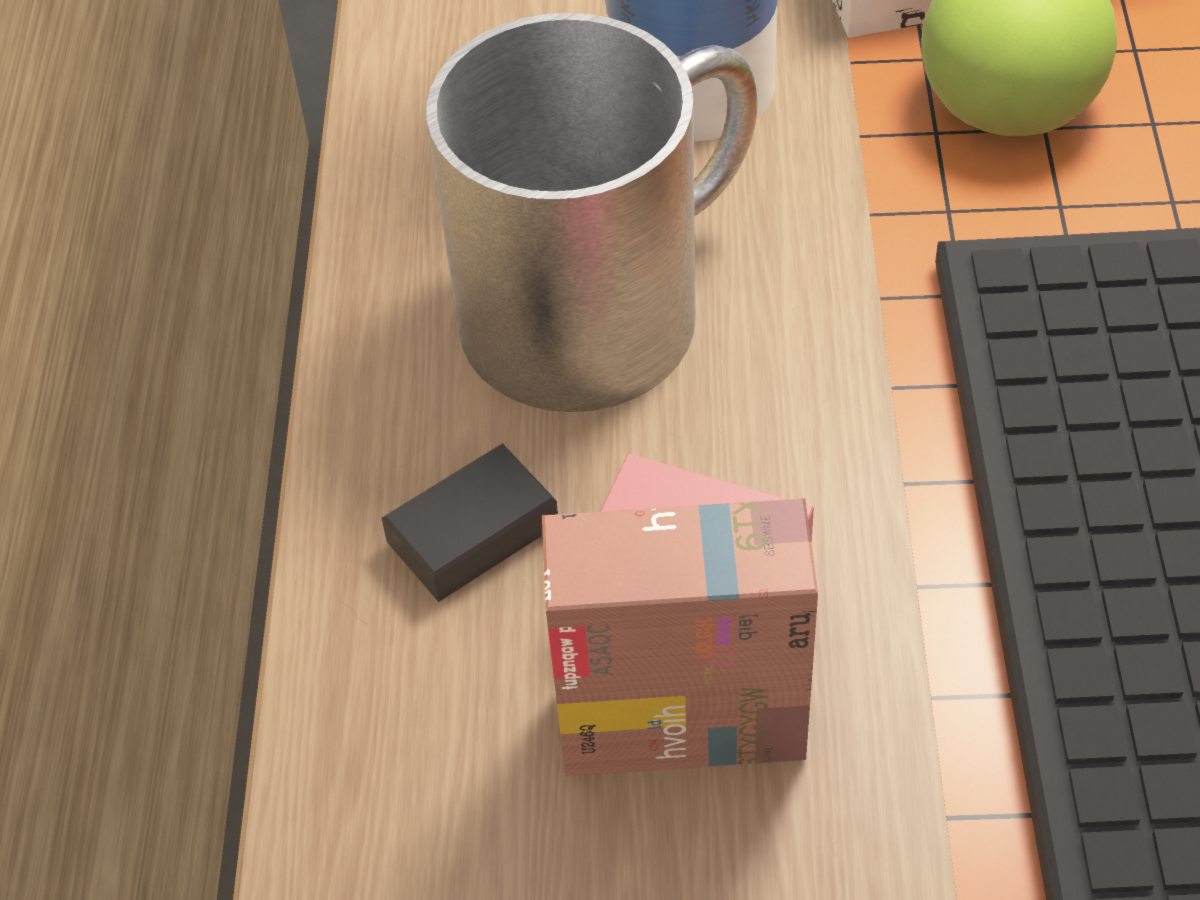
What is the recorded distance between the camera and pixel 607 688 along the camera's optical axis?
0.550m

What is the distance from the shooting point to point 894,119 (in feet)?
2.427

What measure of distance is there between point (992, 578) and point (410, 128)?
0.275 meters

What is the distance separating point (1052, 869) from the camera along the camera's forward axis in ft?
1.803

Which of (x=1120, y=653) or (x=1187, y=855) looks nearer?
(x=1187, y=855)

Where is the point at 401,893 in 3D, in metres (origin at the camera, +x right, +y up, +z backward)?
(-0.054, -0.121, -0.568)

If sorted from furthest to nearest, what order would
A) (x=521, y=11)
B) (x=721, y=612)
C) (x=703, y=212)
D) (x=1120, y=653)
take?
1. (x=521, y=11)
2. (x=703, y=212)
3. (x=1120, y=653)
4. (x=721, y=612)

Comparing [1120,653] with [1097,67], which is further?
[1097,67]

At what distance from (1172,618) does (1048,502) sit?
0.050 m

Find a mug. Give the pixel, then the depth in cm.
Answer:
(586,255), 60.9 cm

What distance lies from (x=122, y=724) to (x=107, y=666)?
0.168ft

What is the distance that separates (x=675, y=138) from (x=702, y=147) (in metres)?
0.136

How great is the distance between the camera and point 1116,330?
0.658 metres

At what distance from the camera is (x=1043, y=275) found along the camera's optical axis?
670mm

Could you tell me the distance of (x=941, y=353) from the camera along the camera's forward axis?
67.4 cm

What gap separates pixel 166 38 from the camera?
58.72 inches

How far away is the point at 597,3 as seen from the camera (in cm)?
78.5

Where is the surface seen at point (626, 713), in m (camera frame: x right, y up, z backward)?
(0.007, -0.071, -0.561)
